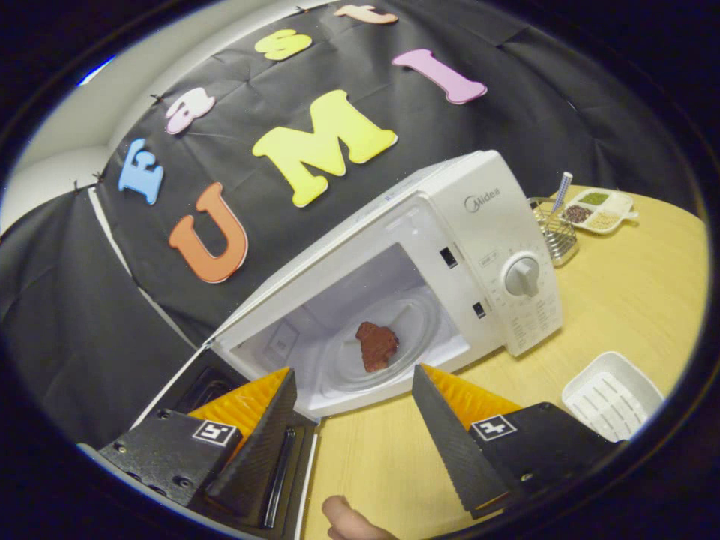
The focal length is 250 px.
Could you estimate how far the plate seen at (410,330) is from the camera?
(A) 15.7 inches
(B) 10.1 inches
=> (A) 15.7 inches
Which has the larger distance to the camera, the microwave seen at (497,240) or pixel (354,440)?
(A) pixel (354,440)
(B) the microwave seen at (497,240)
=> (A) pixel (354,440)
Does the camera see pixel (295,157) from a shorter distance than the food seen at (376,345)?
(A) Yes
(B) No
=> (B) No
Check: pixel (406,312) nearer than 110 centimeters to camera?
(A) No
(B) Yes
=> (B) Yes
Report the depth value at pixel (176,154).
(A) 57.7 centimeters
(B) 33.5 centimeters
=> (A) 57.7 centimeters
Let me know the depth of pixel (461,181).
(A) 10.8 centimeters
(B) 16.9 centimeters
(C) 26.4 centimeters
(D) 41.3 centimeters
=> (B) 16.9 centimeters
